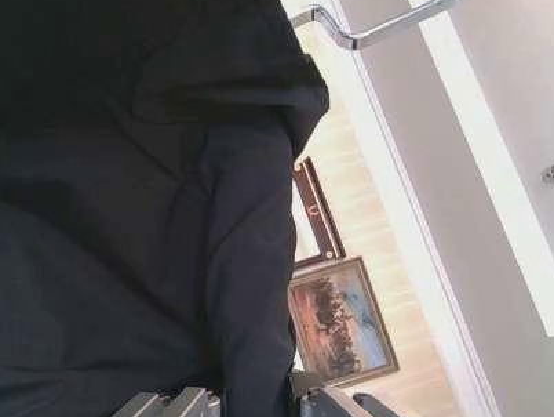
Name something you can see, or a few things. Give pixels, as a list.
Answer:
- hook [398,25]

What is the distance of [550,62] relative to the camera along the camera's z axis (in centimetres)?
247.0

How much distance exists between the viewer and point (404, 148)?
3.89 metres

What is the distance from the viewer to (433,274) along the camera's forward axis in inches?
152.03

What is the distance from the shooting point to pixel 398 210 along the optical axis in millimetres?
3965

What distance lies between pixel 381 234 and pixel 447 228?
18.78 inches

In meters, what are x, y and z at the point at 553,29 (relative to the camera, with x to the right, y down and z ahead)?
(1.134, -0.730, 2.408)

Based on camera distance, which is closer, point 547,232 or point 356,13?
point 547,232

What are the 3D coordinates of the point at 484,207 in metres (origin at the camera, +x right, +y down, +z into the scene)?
(1.129, 0.004, 3.077)

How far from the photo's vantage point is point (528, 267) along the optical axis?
2857 millimetres

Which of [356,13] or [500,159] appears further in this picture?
[356,13]

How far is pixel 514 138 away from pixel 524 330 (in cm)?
104.5

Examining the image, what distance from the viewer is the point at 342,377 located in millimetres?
3576

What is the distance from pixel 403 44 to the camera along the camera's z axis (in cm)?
346.7

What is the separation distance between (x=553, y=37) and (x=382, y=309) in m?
2.00

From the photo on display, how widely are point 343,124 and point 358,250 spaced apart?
94.2 cm

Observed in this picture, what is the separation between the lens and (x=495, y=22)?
2765 millimetres
